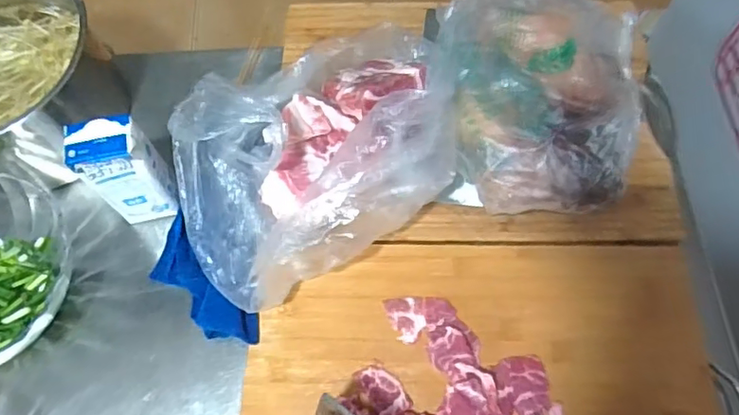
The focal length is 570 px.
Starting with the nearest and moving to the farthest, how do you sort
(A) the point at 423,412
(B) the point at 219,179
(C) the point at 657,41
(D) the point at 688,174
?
(A) the point at 423,412 < (B) the point at 219,179 < (D) the point at 688,174 < (C) the point at 657,41

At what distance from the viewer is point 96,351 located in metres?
0.540

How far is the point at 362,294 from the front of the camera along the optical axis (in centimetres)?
52.4

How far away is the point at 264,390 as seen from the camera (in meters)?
0.486

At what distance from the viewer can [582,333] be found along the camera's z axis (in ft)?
1.628

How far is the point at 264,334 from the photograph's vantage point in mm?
511

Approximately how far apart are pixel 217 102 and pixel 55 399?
308mm

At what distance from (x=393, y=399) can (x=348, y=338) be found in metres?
0.067

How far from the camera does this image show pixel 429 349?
0.489 m

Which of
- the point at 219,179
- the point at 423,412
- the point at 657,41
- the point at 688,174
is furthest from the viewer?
the point at 657,41

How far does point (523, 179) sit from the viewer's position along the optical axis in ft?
1.623

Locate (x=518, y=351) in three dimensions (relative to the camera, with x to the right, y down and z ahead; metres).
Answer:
(0.130, 0.126, 0.494)

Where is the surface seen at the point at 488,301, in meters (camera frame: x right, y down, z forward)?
(0.108, 0.086, 0.516)

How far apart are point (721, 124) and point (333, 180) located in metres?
1.196

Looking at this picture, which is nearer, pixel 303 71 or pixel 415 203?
pixel 415 203

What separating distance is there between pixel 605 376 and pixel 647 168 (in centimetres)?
22.4

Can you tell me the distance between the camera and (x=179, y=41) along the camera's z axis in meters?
2.084

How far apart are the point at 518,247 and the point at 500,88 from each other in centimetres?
15.1

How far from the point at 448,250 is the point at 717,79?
1141mm

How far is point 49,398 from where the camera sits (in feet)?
1.700

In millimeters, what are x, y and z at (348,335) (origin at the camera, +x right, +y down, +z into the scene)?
(-19, 115, 507)

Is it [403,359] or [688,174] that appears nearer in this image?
[403,359]
